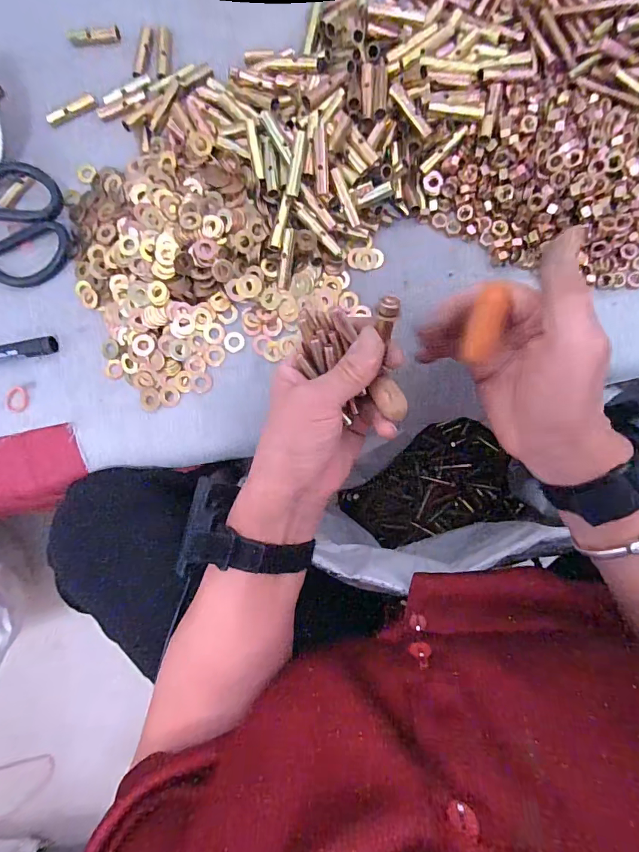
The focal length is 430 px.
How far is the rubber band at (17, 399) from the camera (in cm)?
36.4
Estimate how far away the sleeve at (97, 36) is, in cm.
37.3
